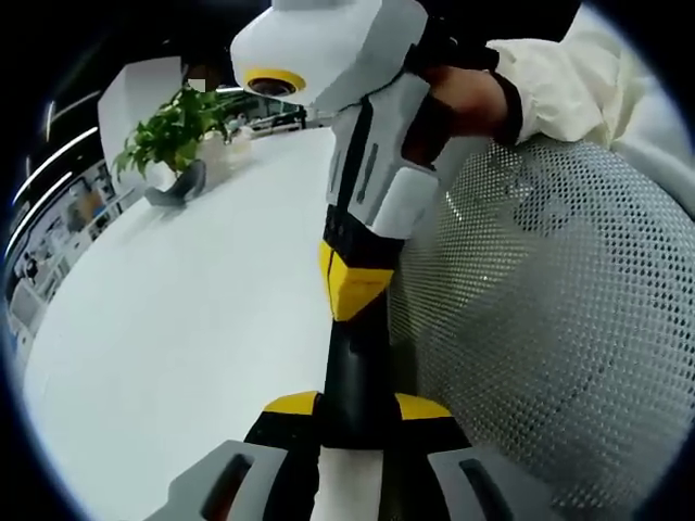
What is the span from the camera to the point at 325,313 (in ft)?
0.55

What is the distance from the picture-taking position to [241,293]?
0.613ft

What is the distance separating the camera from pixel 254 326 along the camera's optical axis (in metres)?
0.16

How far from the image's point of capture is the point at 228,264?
0.22 m

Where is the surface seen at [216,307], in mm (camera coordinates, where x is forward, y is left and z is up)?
(175, 128, -26)

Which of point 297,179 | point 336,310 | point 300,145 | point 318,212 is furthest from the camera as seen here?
point 300,145

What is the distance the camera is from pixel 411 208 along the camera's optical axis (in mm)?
80

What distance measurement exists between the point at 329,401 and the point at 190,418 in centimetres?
10.6

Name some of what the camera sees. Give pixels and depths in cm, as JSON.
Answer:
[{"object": "black remote", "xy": [356, 369], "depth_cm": 10.8}, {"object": "grey pot", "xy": [192, 182], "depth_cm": 41.5}, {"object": "broad white table", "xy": [196, 326], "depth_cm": 16.0}]

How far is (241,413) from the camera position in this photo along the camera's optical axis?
11.2 centimetres

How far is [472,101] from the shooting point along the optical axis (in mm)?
70

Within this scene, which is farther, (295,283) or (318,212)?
(318,212)

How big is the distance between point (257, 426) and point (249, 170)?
2.001ft

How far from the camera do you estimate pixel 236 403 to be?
11.6cm

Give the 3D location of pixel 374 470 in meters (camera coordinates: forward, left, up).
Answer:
(0.090, -0.008, -0.101)

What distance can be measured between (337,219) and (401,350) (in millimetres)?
93

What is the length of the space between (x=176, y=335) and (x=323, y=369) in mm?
141

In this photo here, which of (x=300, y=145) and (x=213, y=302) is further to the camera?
(x=300, y=145)
